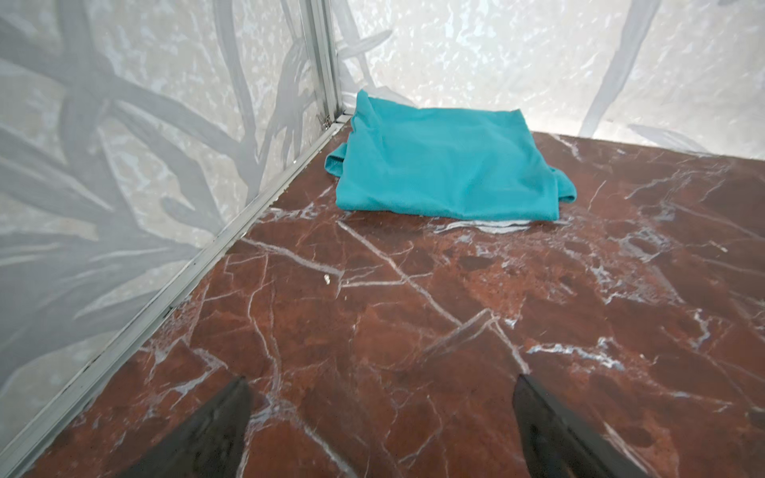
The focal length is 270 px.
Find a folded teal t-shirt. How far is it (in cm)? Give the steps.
Location: (447, 161)
Opposite edges: (337, 148), (550, 166)
Span in pixels = sqrt((550 - 337)^2 + (166 - 148)^2) = 214 px
Physical span ≈ 22.8 cm
Distance = focal length * physical span / span in pixels = 270 * 22.8 / 214 = 28.8 cm
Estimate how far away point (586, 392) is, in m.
0.157
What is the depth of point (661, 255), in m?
0.219
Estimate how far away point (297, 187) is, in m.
0.299
